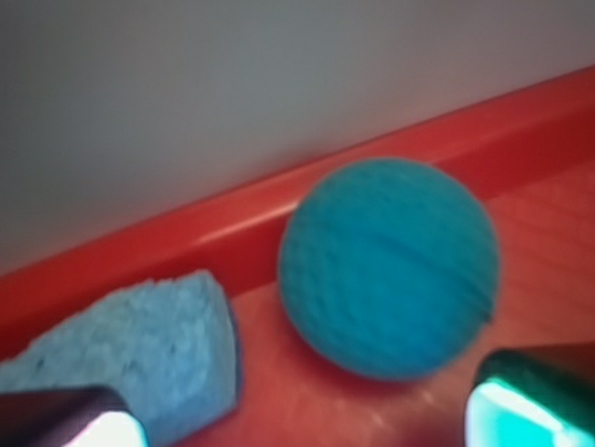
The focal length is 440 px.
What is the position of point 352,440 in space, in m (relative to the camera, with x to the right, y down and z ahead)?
(0.011, 0.045, 0.087)

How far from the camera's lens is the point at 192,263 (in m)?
0.095

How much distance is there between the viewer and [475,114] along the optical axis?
10.7 centimetres

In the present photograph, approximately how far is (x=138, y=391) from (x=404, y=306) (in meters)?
0.050

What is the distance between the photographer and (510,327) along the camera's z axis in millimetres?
96

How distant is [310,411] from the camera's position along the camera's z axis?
0.091 m

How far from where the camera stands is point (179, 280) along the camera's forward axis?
89mm

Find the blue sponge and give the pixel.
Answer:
(135, 348)

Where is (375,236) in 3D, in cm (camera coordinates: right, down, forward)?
(1.3, 0.2, 7.1)

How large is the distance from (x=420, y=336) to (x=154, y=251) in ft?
0.189

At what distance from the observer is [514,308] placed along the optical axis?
0.098m

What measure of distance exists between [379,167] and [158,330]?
51mm

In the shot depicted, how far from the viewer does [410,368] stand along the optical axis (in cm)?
7.3

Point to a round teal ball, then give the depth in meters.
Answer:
[390,268], 0.070 meters

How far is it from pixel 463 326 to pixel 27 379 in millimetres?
81

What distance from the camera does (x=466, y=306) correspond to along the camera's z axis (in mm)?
70

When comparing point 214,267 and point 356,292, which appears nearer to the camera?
point 356,292

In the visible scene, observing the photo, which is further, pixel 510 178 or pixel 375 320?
pixel 510 178
